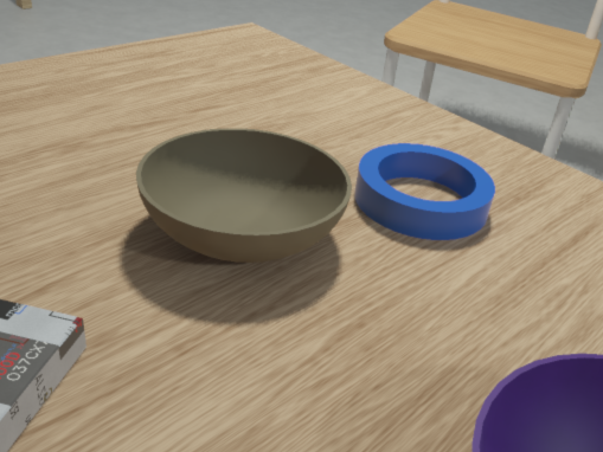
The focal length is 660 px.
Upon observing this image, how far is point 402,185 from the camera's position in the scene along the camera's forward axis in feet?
1.756

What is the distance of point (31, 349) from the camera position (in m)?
0.322

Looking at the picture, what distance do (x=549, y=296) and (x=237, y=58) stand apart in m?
0.445

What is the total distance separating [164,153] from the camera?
18.11 inches

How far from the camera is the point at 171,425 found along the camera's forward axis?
1.043 ft

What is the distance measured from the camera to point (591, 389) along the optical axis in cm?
31.2

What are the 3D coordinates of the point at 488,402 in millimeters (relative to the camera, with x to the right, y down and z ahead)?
(81, 76, 279)

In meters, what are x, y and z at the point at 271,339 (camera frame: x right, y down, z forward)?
(-0.016, 0.063, 0.373)

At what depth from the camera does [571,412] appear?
31.2 centimetres

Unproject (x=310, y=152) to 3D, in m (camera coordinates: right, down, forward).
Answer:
(0.007, -0.053, 0.480)

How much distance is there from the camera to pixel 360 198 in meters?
0.496

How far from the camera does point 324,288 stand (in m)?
0.415

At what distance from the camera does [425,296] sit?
0.417 metres
